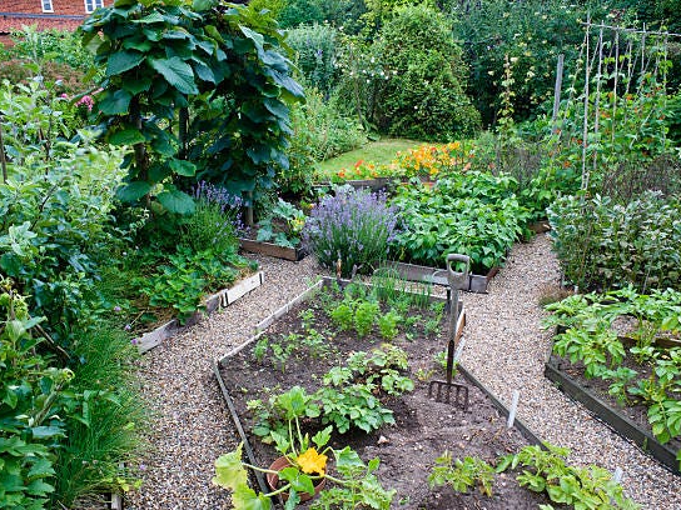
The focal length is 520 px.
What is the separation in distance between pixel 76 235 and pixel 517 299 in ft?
9.97

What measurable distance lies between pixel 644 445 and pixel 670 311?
0.70m

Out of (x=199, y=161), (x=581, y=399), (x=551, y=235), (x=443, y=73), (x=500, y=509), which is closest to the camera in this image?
(x=500, y=509)

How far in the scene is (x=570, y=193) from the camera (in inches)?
198

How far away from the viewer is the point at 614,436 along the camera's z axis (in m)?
2.54

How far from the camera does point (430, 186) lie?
5512 millimetres

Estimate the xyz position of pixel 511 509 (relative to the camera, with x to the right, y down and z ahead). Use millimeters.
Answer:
(650, 968, 1958)

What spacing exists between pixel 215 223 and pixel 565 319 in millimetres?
2544

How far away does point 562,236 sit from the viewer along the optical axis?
3.76 m

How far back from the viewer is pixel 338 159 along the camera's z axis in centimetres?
852

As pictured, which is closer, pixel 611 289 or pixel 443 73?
pixel 611 289

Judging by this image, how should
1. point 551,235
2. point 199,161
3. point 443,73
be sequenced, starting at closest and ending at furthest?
point 551,235
point 199,161
point 443,73

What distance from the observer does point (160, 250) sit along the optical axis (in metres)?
3.83

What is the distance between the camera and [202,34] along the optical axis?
373cm

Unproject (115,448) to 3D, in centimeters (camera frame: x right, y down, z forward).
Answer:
(-93, 80, 215)

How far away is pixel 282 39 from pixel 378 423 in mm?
3392

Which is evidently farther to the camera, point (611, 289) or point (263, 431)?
point (611, 289)

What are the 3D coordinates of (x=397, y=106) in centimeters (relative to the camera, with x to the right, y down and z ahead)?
(111, -288, 1003)

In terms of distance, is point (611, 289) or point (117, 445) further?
point (611, 289)

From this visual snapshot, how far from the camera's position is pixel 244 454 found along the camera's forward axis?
7.72 ft

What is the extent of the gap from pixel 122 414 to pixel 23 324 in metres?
0.92

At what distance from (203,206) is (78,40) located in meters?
10.7

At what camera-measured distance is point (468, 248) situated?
4.08 meters
